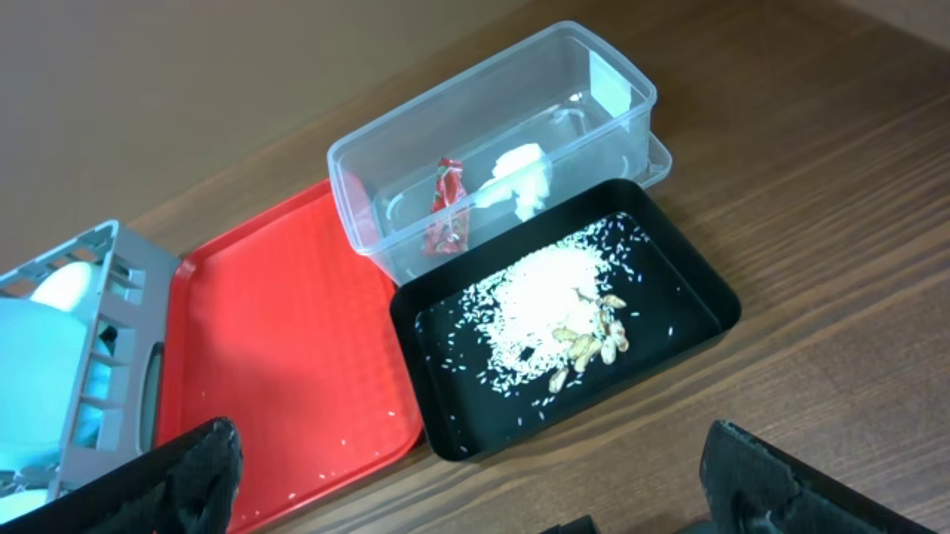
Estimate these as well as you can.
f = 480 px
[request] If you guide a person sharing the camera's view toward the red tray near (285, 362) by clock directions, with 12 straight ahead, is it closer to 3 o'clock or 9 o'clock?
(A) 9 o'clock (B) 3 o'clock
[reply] (A)
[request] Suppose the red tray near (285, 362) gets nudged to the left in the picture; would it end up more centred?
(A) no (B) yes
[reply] (A)
